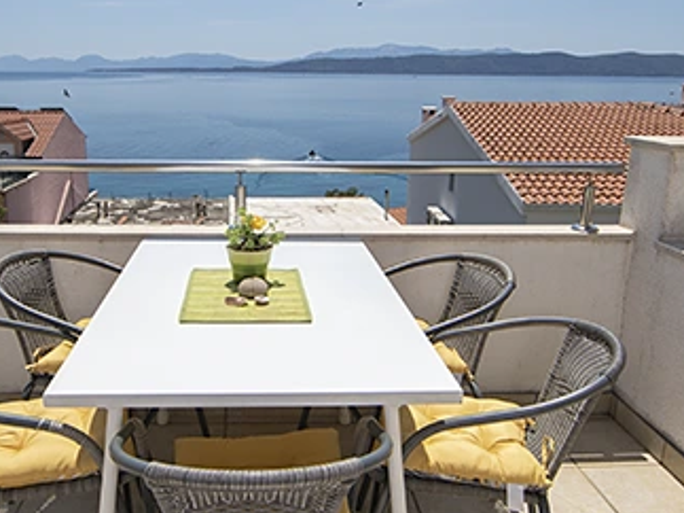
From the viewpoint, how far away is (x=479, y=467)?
1759mm

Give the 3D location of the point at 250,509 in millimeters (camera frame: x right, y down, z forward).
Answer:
(-191, 494, 1228)

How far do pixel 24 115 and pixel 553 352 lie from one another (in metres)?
26.7

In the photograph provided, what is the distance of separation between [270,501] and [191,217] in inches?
765

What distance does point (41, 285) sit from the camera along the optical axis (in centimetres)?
250

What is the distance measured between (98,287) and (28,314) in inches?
25.3

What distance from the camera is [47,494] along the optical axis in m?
1.58

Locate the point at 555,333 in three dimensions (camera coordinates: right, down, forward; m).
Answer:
(1.01, 0.36, 3.18)

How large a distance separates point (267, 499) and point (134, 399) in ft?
1.20

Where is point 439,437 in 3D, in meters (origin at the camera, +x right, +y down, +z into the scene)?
(0.27, 0.54, 1.94)

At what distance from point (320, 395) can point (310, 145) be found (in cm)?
6424

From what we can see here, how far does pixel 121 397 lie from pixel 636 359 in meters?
2.49

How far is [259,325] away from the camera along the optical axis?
5.94ft

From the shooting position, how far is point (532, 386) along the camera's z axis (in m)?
3.25

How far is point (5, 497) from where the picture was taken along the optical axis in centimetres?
156

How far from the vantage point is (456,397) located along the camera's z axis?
1.44m

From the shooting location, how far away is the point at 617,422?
3139 mm

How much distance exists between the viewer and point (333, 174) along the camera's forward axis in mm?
2797
